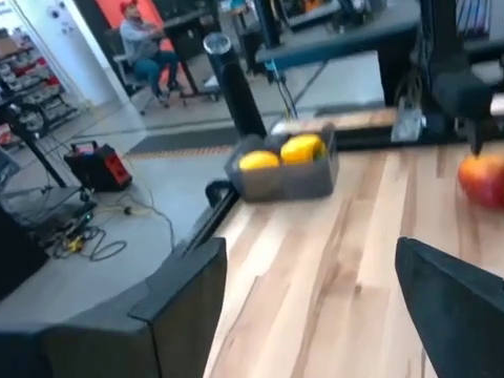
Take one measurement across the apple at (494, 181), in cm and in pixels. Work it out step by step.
Real span ≈ 7.3 cm
Edges: (494, 153), (494, 209)
Span in the image = 209 - 153 = 56 px
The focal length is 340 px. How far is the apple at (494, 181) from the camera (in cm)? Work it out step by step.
Depth = focal length × real span / span in the image = 340 × 7.3 / 56 = 44.3 cm
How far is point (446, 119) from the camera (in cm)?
60.8
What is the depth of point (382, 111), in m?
0.77
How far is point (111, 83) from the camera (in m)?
5.51
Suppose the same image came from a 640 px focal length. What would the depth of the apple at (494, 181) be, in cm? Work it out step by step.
Depth = focal length × real span / span in the image = 640 × 7.3 / 56 = 83.4 cm
